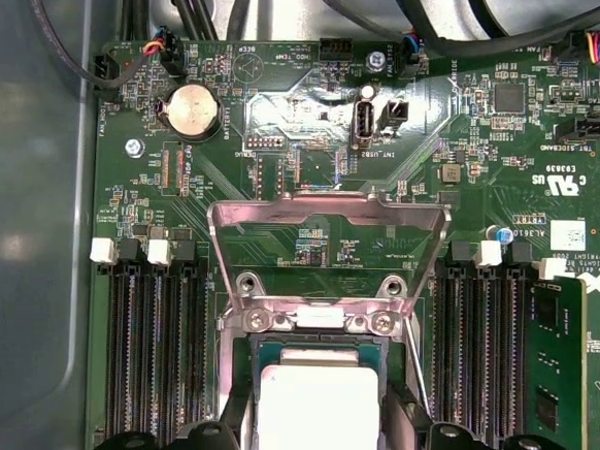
Of the spot at pixel (547, 4) and the spot at pixel (53, 407), which one is farther from the camera?
the spot at pixel (547, 4)
From where this photo was taken, how far away is the spot at pixel (326, 282)? No need to be exact.
6 inches
How much distance separates the camera from the spot at pixel (470, 290)? No need to be exact.
6 inches
Find the distance between the spot at pixel (112, 134) and the camera. No need to be exact.
6 inches
How far is the spot at pixel (112, 0) from me, looking through this camera? No need to be exact.
7 inches
If I'm looking through this camera, how far away is the spot at pixel (359, 376)? No need to be exact.
6 inches
